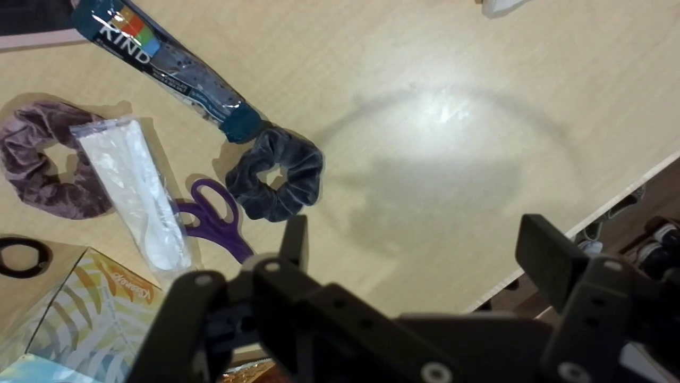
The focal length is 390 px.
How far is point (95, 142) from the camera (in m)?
0.339
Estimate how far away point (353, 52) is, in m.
0.362
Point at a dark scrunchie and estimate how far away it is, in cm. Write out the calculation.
Location: (302, 174)
Opposite edges: (248, 216), (309, 140)
Apparent size = √((309 - 248)² + (216 - 140)²) = 97 px
Actual size ≈ 10.2 cm
Distance from the camera = focal length × actual size / apparent size = 390 × 10.2 / 97 = 41.0 cm
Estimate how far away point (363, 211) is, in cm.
45.3
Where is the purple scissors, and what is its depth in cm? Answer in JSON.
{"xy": [222, 233], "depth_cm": 42.5}
